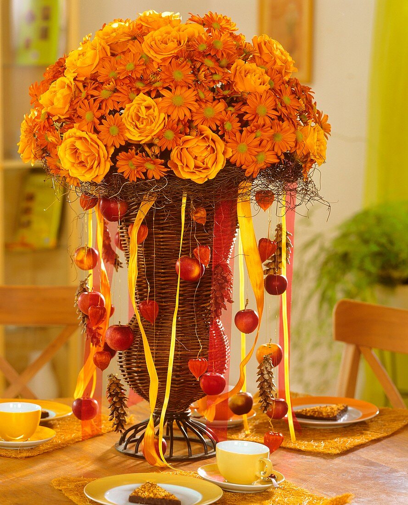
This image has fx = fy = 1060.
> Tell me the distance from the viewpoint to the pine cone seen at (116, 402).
2011 millimetres
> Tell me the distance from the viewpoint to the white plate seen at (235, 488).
1854 millimetres
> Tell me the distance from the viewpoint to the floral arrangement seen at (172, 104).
1853 millimetres
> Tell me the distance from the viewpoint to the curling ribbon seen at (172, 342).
1973 millimetres
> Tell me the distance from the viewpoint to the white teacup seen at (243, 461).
1844 millimetres
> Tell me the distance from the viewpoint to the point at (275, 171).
1969 millimetres
